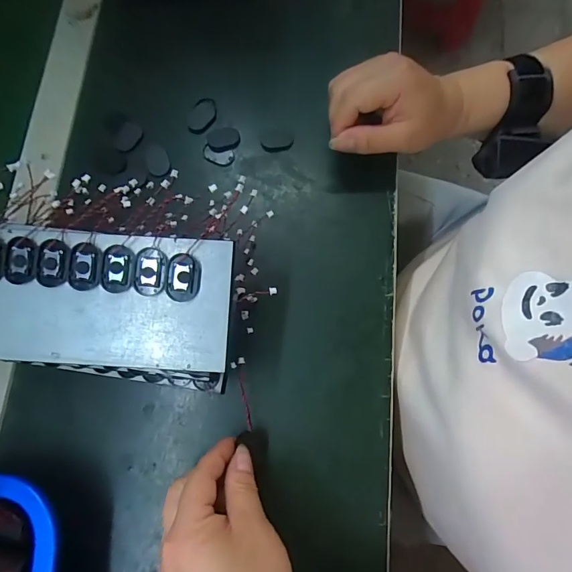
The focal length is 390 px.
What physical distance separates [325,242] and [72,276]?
0.628ft

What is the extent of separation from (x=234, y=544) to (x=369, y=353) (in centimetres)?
15.8

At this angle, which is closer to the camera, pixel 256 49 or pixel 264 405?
pixel 264 405

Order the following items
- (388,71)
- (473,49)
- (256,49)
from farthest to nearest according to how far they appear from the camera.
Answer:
1. (473,49)
2. (256,49)
3. (388,71)

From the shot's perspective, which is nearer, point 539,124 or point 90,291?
point 90,291

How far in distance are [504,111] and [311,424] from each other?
297mm

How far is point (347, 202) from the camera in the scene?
0.331 metres

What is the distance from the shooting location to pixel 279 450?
0.976 feet

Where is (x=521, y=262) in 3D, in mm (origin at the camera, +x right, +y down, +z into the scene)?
(136, -13, 222)

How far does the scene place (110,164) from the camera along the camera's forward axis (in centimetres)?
34.7

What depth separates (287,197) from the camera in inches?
13.03

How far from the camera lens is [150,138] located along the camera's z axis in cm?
34.9

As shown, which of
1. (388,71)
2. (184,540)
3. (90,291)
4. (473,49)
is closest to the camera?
(184,540)

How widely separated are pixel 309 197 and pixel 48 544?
30.2 centimetres

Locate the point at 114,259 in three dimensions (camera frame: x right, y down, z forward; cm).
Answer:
(-10.3, -1.6, 23.1)

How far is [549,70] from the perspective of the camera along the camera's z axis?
0.311 m

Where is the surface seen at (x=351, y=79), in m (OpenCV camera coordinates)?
(0.050, -0.156, 0.290)

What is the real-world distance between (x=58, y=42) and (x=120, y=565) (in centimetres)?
47.2

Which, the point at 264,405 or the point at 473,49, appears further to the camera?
the point at 473,49

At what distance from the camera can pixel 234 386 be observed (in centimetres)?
29.8

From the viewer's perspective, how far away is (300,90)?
19.81 inches

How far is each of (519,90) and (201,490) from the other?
37.4cm

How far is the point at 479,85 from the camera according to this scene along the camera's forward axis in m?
0.312
